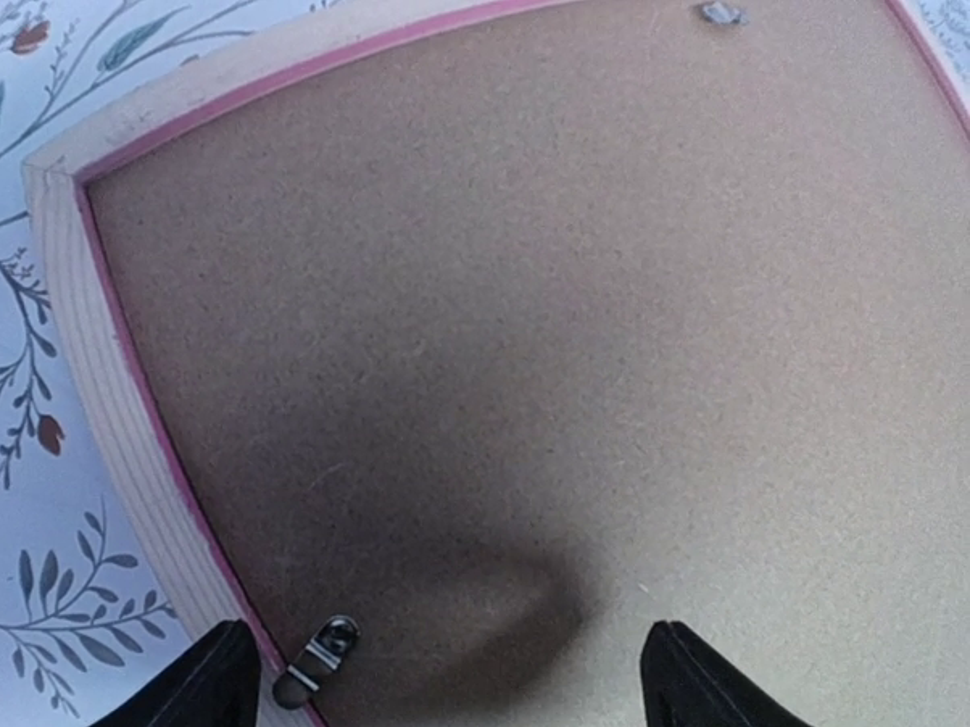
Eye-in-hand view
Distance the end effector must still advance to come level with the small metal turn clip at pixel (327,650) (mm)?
6 mm
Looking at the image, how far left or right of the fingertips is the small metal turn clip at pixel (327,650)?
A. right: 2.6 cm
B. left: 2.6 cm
B.
